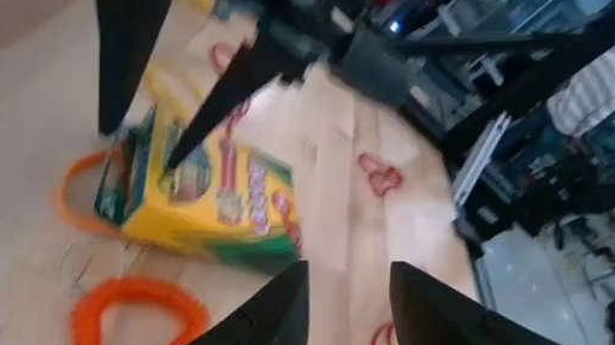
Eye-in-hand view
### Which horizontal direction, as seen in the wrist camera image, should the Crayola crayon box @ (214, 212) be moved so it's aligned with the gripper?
right

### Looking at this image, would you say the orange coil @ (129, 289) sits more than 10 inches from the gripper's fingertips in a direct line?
no

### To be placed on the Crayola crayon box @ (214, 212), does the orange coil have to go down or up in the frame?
up

